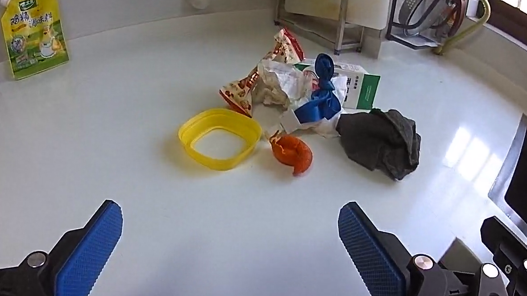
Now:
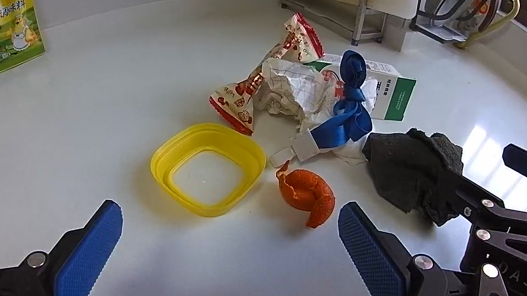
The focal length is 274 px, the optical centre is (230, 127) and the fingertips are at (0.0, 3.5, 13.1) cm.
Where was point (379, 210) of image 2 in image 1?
[349, 168]
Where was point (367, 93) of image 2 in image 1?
[339, 86]
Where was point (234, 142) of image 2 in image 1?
[238, 122]
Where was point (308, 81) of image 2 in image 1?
[291, 76]
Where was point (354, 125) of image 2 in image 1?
[327, 107]
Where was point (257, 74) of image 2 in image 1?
[254, 73]
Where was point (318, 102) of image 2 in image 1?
[300, 92]
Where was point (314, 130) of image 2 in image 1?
[296, 110]
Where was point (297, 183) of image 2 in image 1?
[284, 143]
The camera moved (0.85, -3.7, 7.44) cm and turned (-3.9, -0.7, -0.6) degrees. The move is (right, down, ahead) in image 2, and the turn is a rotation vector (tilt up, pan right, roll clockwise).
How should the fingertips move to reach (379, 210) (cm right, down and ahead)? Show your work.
In image 1: (349, 168)
Lens distortion: too large to triangulate
Estimated depth ≈ 17.5 cm
Right of the camera ≈ 11.0 cm
Down from the camera ≈ 6.2 cm
Offset = (right, down, depth) − fingertips = (11.0, 6.2, 17.5) − (0.0, 3.5, 13.1) = (11.0, 2.7, 4.4) cm
Would closing now pinch that exact spot? no
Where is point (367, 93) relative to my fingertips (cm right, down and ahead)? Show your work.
In image 1: (339, 86)
Lens distortion: large, but it mostly cancels out here
Without the rotation = (339, 86) rotated by (3.9, 0.7, 0.6) degrees = (345, 68)
Shift in y = 68 − 93 = -25 px
Pixels from centre = 68 − 127 = -59 px
Depth = (focal length × move down − pixels from centre × move ahead) ÷ shift = (274 × (-3.7) − (-59) × 7.44) ÷ (-25) = (-1013.8 − (-438.96)) ÷ (-25) = -574.84 ÷ (-25) = 23.0 cm
Right of the camera ≈ 12.7 cm
Down from the camera ≈ -3.1 cm
Offset = (right, down, depth) − fingertips = (12.7, -3.1, 23.0) − (0.0, 3.5, 13.1) = (12.7, -6.6, 9.9) cm
Would closing now pinch that exact spot? no
